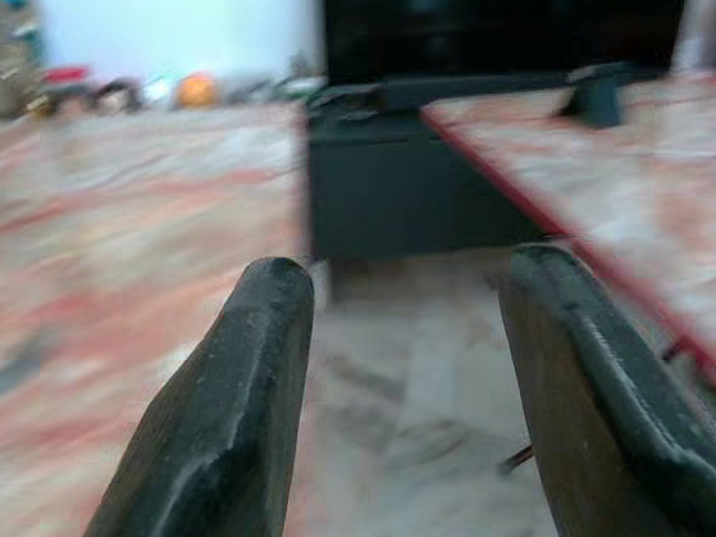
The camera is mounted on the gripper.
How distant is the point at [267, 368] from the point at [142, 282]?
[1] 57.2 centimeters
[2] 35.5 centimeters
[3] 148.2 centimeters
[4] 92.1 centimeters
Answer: [2] 35.5 centimeters
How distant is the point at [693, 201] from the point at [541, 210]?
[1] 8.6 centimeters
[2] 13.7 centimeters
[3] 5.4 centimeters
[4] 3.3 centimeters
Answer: [2] 13.7 centimeters
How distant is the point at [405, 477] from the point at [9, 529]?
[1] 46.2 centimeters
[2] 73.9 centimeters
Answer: [2] 73.9 centimeters
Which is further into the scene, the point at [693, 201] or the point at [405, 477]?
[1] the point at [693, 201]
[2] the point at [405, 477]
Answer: [2] the point at [405, 477]
